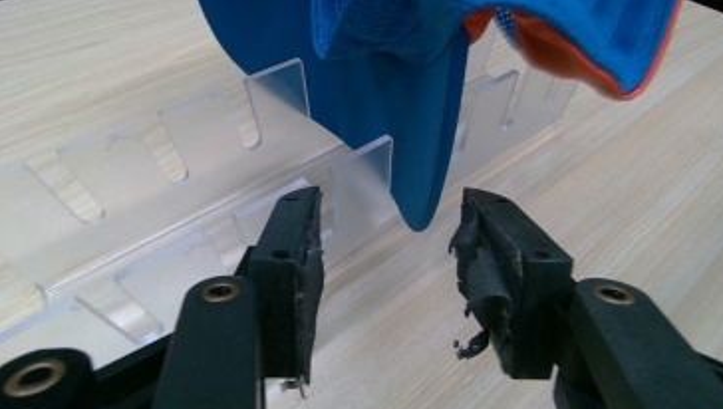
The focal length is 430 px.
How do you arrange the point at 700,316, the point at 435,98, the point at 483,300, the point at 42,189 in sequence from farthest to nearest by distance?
1. the point at 700,316
2. the point at 42,189
3. the point at 435,98
4. the point at 483,300

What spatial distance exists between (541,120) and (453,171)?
7.4 cm

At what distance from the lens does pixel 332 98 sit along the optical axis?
7.98 inches

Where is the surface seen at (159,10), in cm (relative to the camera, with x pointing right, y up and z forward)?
(-16.8, 16.1, 35.3)

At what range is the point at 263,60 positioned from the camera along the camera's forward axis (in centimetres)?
22.6

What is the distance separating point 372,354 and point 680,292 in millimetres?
150

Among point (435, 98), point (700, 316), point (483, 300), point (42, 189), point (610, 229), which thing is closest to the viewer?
point (483, 300)

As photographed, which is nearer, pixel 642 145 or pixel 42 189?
pixel 42 189

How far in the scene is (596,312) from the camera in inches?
2.59

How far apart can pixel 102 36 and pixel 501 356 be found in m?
0.365

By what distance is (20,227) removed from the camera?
0.163 m

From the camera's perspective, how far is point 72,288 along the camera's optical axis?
0.626ft

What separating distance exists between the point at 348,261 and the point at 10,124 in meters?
0.228

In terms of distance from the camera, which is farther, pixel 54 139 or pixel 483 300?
pixel 54 139

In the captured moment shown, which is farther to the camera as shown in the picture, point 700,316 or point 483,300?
point 700,316

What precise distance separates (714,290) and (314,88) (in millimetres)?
215

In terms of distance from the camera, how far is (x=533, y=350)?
80mm

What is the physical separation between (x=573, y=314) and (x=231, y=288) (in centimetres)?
5.8

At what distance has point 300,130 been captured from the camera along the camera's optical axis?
0.227 meters

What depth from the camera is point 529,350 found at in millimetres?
80

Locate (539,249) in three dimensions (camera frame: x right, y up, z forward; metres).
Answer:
(0.033, -0.008, 0.080)

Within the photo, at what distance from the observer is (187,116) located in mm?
179

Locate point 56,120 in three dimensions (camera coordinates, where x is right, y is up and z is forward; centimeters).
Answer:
(-19.0, 5.3, 26.3)
